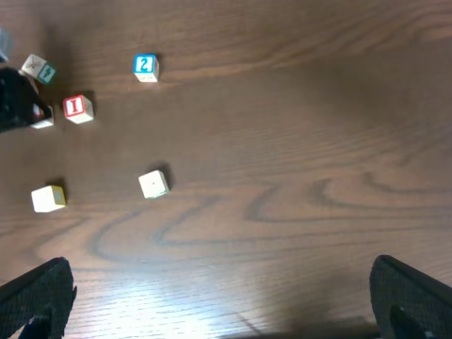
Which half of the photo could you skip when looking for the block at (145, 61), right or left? Right.
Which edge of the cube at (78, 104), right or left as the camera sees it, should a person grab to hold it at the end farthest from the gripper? Left.
